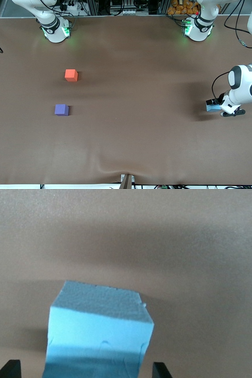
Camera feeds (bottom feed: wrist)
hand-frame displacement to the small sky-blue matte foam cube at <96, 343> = 0.008 m right, then 0.034 m up, then 0.029 m back.
